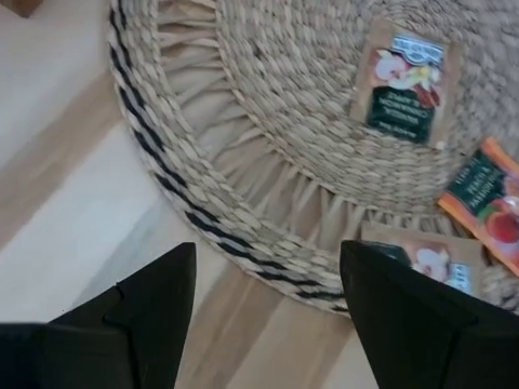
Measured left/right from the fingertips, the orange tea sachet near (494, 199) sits 6 in right.
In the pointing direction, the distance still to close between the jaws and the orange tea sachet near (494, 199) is 4 in.
